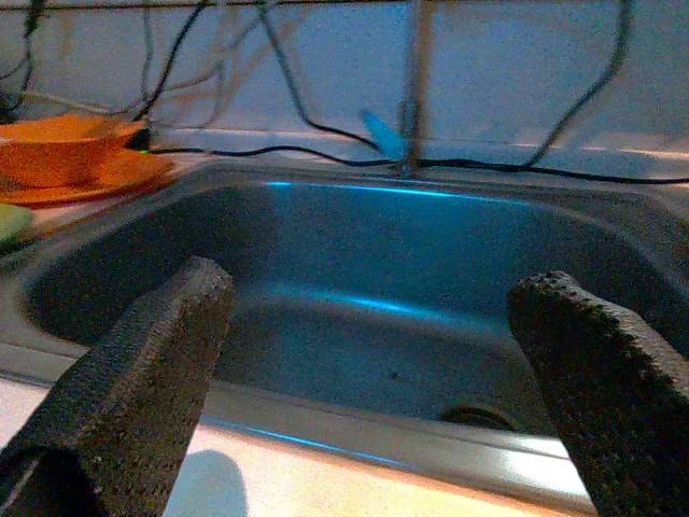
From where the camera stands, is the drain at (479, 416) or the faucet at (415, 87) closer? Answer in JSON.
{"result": "drain"}
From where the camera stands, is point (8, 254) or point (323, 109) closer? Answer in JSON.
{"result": "point (8, 254)"}
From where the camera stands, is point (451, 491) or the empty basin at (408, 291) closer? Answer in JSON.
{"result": "point (451, 491)"}
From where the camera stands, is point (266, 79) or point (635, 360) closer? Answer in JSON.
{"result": "point (635, 360)"}
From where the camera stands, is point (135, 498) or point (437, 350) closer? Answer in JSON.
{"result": "point (135, 498)"}
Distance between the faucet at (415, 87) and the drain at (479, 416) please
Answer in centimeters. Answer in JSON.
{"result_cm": 35.3}
